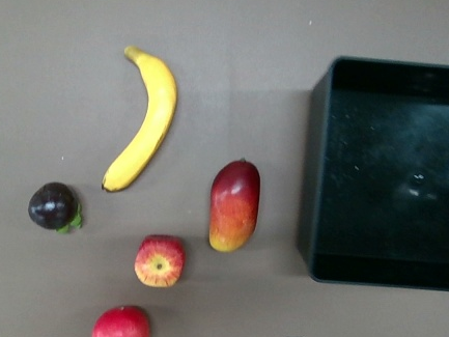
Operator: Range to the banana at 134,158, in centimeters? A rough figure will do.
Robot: about 51 cm
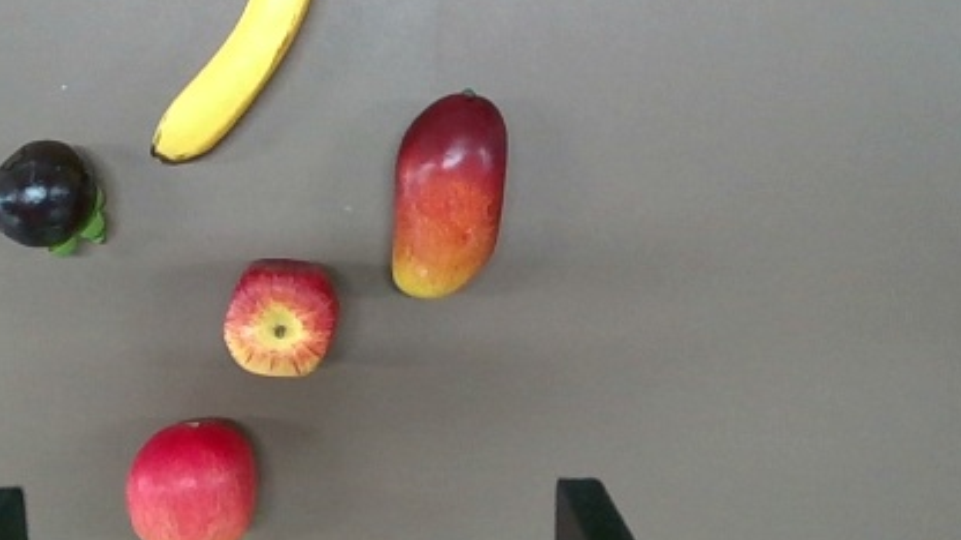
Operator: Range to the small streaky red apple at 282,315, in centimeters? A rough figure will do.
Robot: about 50 cm
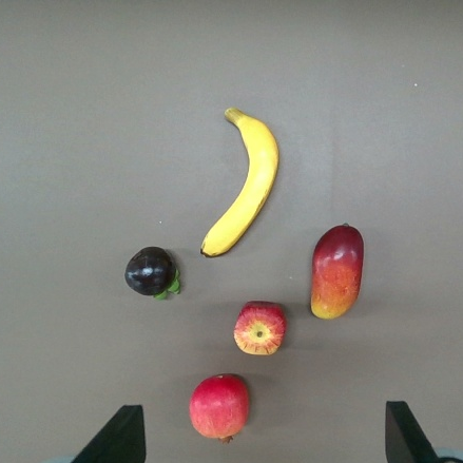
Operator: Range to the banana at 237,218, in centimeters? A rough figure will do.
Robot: about 51 cm
